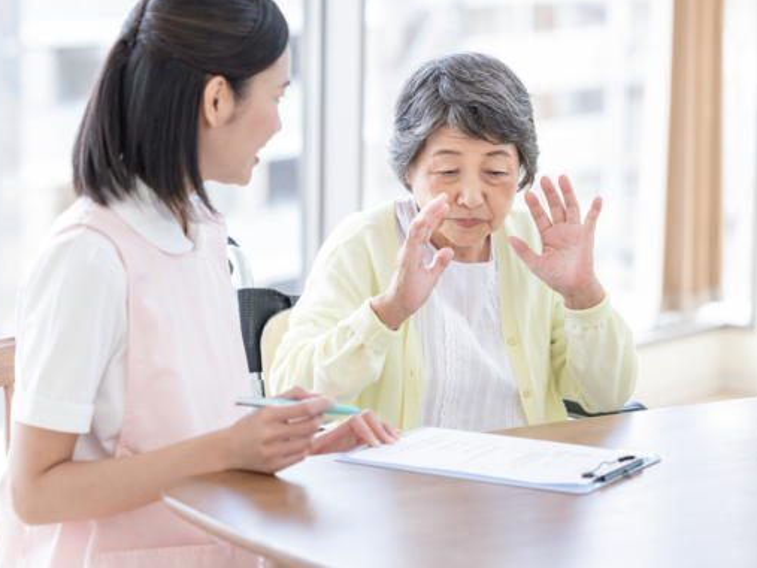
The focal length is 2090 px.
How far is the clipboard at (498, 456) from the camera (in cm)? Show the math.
Endpoints: (338, 458), (658, 460)
True size ~ 37.0 cm
Size in the image = sqrt((658 - 338)**2 + (460 - 458)**2) = 320 px
Depth = focal length * true size / size in the image = 2090 * 37.0 / 320 = 241.7 cm
